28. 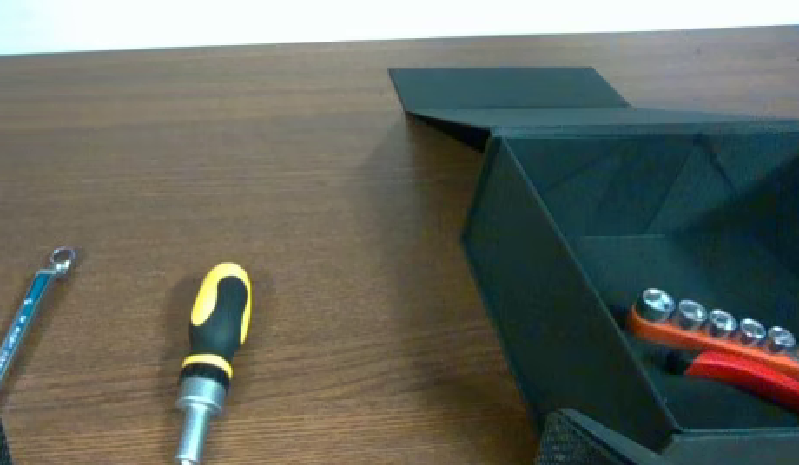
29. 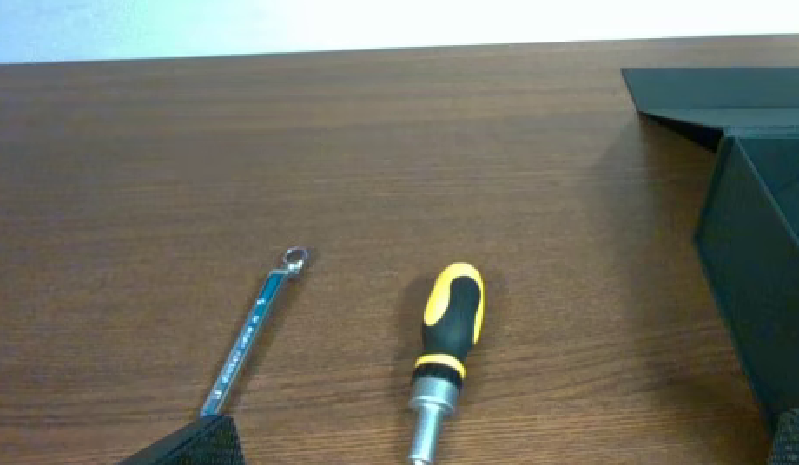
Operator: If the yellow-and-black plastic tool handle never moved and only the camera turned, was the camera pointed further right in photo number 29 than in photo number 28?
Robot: no
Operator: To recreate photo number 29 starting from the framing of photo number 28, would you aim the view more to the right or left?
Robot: left
